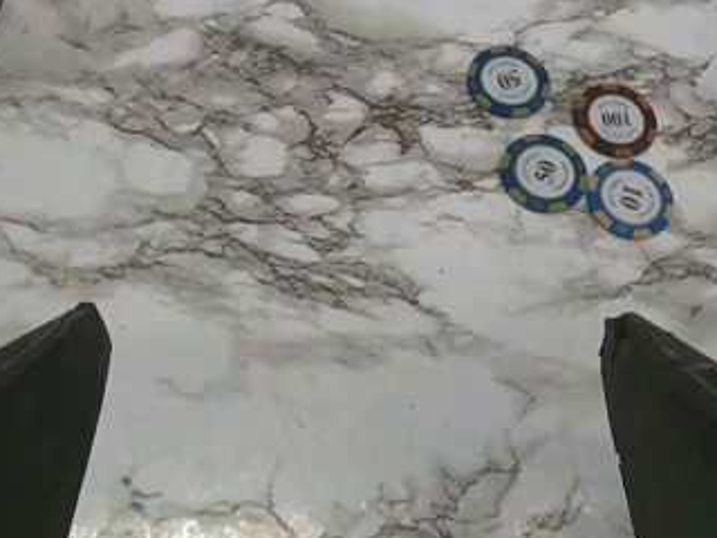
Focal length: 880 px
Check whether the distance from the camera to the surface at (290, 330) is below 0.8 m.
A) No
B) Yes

B)

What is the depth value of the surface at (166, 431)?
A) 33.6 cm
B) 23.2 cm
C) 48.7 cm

A)

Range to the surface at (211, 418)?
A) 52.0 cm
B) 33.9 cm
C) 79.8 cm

B)

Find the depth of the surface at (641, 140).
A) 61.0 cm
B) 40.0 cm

B)

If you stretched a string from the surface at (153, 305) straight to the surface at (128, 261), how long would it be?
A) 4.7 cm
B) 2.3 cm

B)

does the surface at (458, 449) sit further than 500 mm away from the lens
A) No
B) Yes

A)

